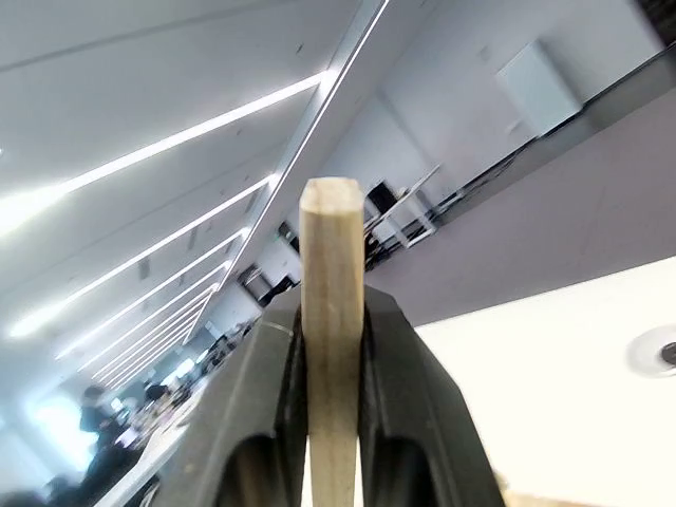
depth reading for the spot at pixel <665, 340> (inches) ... 11
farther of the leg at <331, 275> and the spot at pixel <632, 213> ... spot at pixel <632, 213>
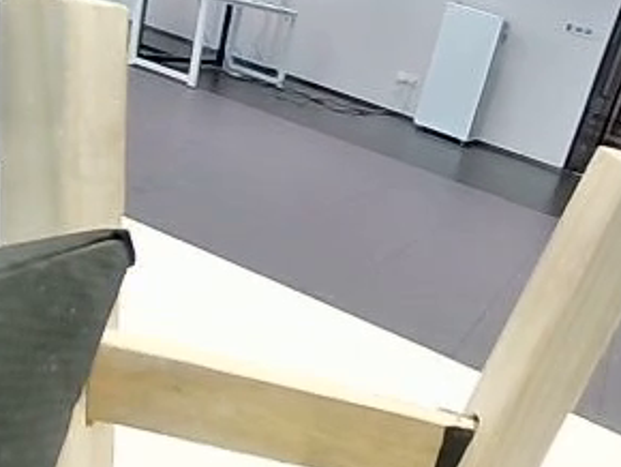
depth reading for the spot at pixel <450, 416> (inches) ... 8
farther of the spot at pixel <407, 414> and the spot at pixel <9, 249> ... spot at pixel <407, 414>
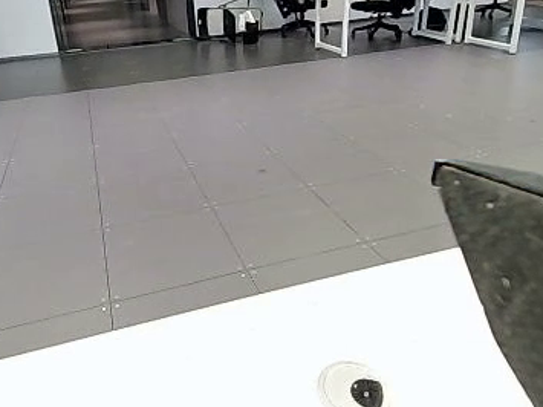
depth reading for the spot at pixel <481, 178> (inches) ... 3
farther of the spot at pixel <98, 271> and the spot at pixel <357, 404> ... spot at pixel <98, 271>
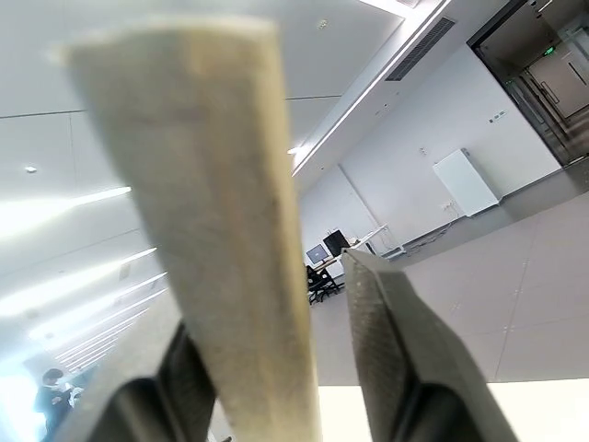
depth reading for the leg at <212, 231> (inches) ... 2
